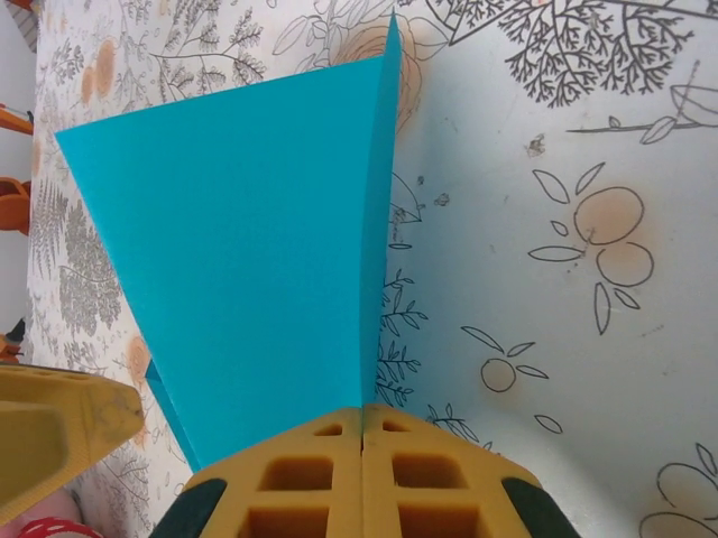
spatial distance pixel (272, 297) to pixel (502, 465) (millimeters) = 70
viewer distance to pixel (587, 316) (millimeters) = 90
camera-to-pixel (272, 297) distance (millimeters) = 116
